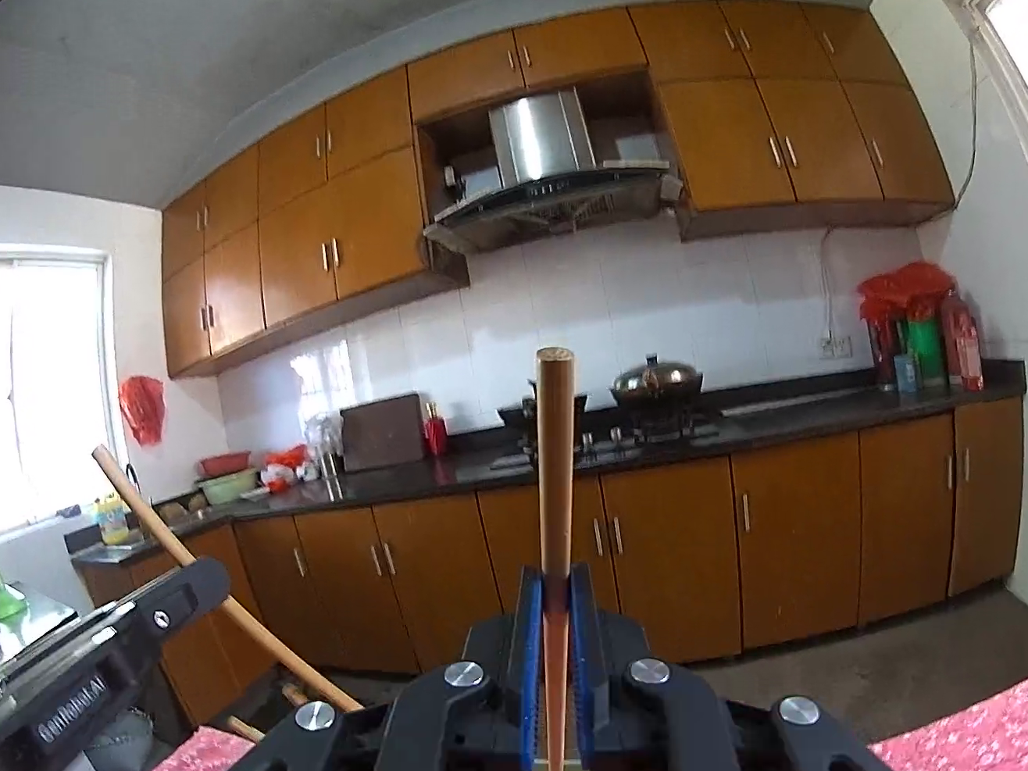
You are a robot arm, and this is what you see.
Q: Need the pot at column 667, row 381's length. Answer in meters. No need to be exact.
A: roughly 0.3 meters
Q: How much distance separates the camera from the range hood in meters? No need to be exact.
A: roughly 1.4 meters
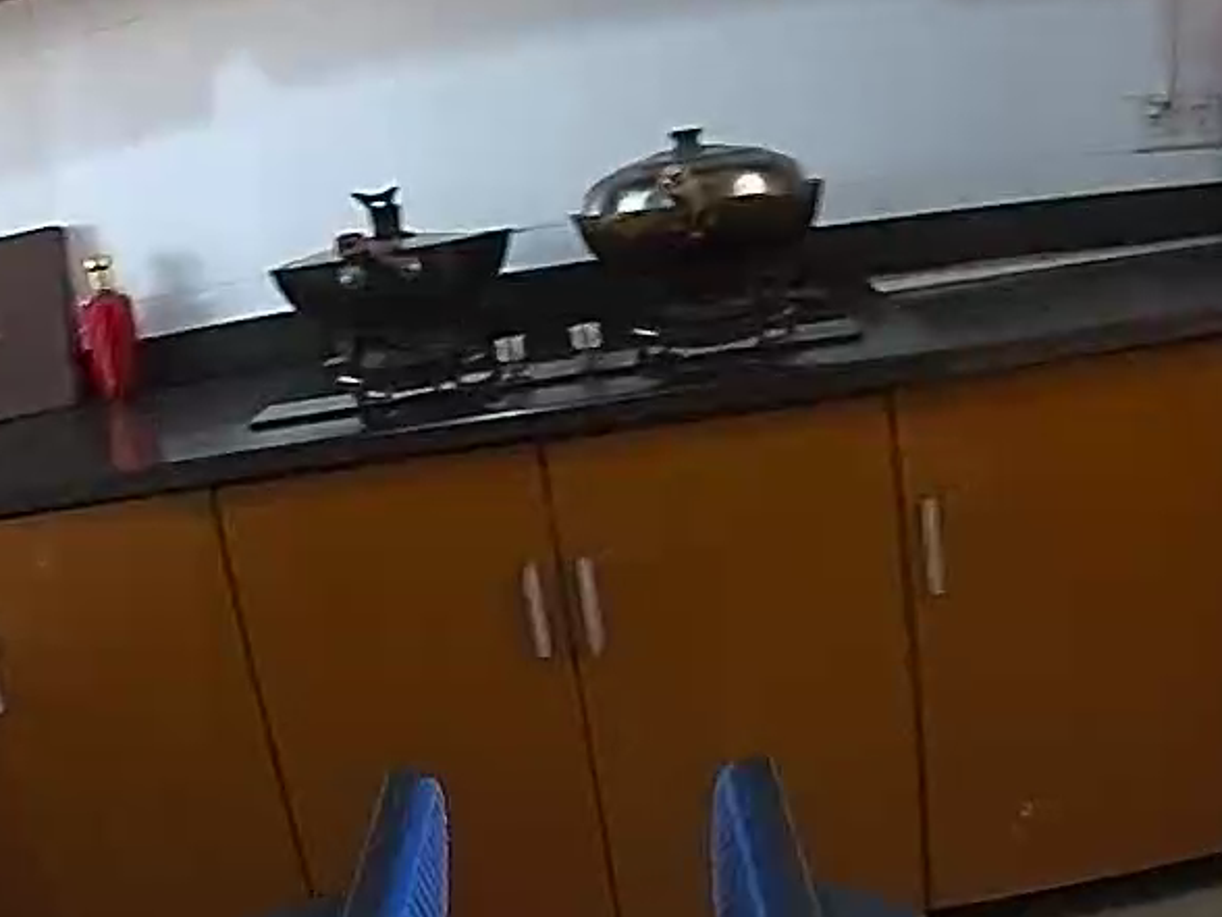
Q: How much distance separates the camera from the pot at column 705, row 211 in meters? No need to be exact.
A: roughly 1.5 meters
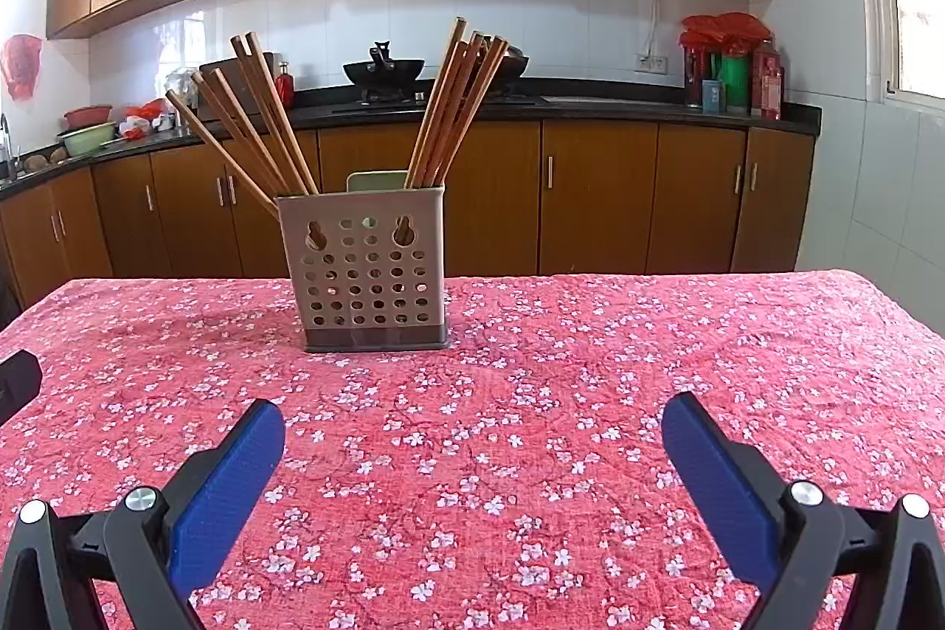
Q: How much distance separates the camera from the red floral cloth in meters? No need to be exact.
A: roughly 0.2 meters
